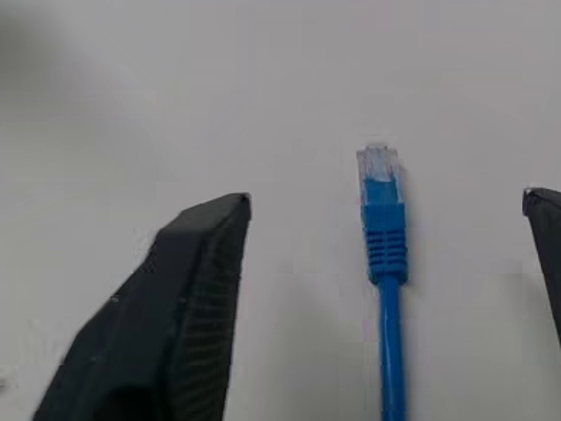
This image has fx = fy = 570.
Q1. distance from camera to pixel (228, 358) in centimetres?
A1. 8.4cm

Q2. distance from camera to pixel (328, 287) in centimetres?
A2. 14.6cm

Q3. distance from camera to pixel (199, 384) in centimetres?
A3. 7.1cm

Q4. distance from camera to pixel (347, 305) in centimetres?
A4. 14.3cm

Q5. distance from camera to pixel (331, 211) in centimetres?
A5. 16.0cm

Q6. distance from camera to pixel (67, 43) in centimetres?
A6. 22.1cm

Q7. Checking: how far is pixel (236, 249) from my camera right now in centimetres?
A7. 9.2cm

